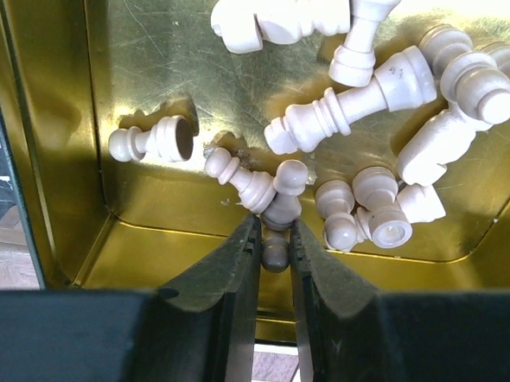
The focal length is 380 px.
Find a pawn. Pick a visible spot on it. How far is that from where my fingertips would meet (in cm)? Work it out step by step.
Where the fingertips would meet: at (274, 222), depth ~ 14.9 cm
Pawn: at (252, 182), depth ~ 13.3 cm
Forward = object depth - fingertip depth = 13.3 - 14.9 = -1.6 cm
Right of the fingertips ~ -0.7 cm
Down from the fingertips ~ -1.6 cm
Total distance = sqrt(forward**2 + right**2 + down**2) = sqrt((-1.6)**2 + (-0.7)**2 + (-1.6)**2) = 2.4 cm
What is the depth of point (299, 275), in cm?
8.9
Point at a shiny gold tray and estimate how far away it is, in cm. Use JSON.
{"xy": [110, 58], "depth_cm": 12.0}
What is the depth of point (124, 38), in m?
0.12
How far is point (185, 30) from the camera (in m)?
0.12
